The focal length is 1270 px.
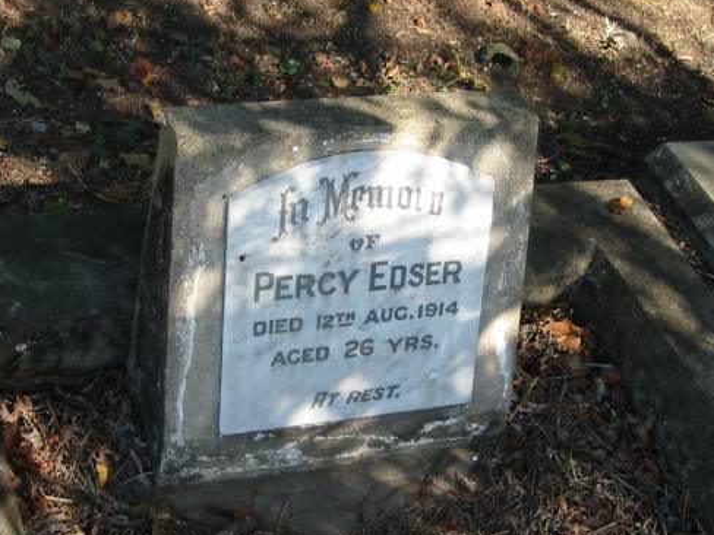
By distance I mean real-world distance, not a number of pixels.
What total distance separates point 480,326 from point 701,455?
0.82 metres

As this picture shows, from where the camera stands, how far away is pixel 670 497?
411 centimetres

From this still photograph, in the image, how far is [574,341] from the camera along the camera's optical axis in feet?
14.9

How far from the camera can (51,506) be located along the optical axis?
12.4ft

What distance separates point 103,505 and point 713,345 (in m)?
2.08

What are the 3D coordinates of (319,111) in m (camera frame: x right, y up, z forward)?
(-0.11, 0.44, 3.57)

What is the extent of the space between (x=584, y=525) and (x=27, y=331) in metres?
1.88

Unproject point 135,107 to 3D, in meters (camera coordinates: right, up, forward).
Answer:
(-0.96, 0.69, 5.48)

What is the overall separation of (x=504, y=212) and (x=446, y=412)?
71 centimetres

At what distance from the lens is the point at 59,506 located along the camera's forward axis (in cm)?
379

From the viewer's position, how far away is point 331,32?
6.03m

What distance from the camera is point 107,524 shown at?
3768 mm

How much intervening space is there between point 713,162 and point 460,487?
181 centimetres

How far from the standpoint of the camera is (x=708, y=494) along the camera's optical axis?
4006 millimetres

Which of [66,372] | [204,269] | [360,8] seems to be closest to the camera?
[204,269]

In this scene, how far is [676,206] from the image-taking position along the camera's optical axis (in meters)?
4.94

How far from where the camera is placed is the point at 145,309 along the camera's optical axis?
12.7 ft

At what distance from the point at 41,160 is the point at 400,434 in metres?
2.03

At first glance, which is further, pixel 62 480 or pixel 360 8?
pixel 360 8

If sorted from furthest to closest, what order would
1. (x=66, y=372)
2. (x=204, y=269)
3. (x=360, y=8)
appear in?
(x=360, y=8) > (x=66, y=372) > (x=204, y=269)

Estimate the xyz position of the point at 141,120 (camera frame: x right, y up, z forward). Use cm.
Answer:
(-93, 63, 544)

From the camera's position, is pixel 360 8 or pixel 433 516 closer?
pixel 433 516
